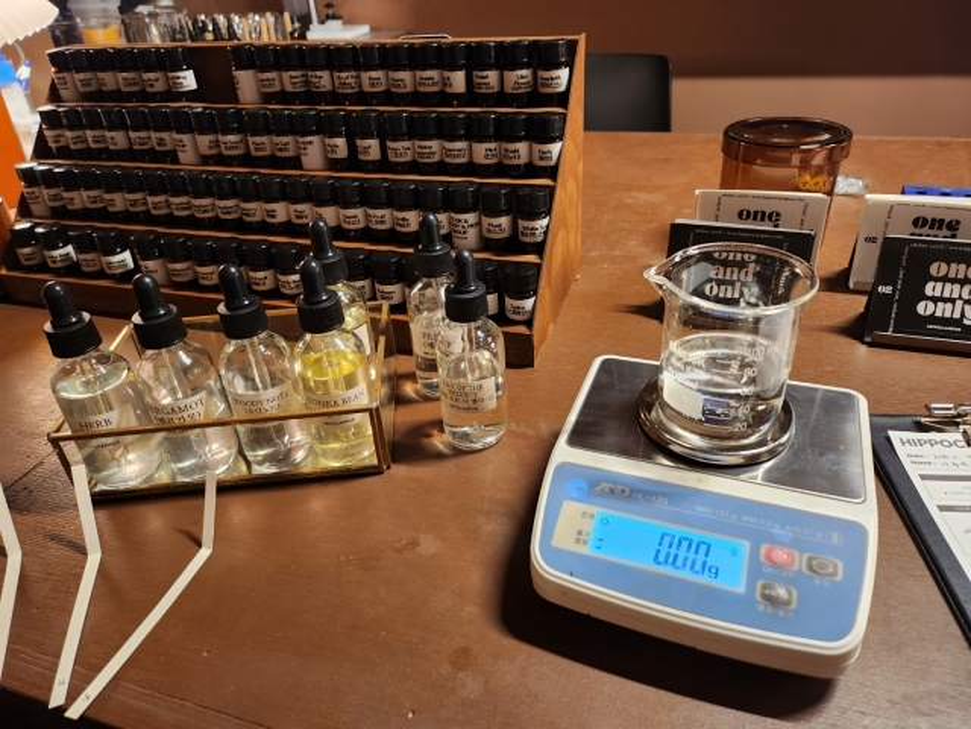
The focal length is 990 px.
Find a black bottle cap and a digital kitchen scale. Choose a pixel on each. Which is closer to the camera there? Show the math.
Black bottle cap: at (240, 306), depth ≈ 42.1 cm
Digital kitchen scale: at (712, 530), depth ≈ 37.8 cm
Comparison: 37.8 < 42.1
Closer to the camera: digital kitchen scale
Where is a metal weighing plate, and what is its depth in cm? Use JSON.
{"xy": [794, 468], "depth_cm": 40.1}
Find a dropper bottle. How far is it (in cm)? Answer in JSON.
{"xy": [258, 378], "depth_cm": 44.9}
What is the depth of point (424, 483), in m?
0.45
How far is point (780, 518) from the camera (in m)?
0.38
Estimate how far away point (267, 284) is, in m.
0.55
